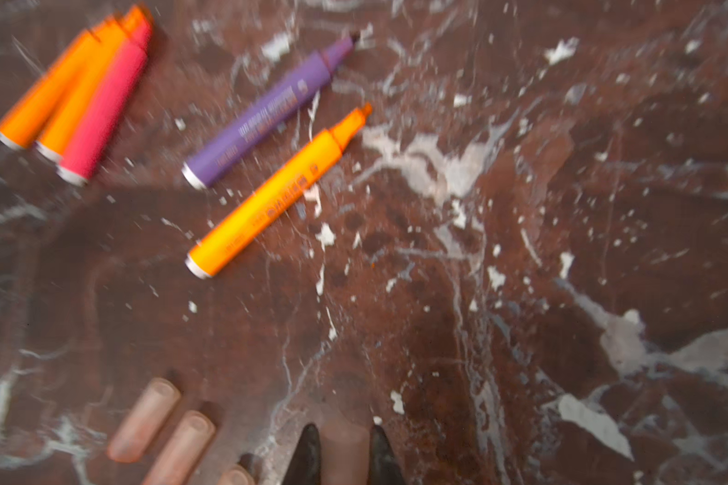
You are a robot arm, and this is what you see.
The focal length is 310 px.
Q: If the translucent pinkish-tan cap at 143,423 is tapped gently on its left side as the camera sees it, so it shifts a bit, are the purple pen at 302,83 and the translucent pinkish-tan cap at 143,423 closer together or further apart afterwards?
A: Closer together.
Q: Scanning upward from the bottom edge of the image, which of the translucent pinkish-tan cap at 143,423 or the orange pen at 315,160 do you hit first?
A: The translucent pinkish-tan cap.
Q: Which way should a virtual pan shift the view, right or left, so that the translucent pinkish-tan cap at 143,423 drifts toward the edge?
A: Right.
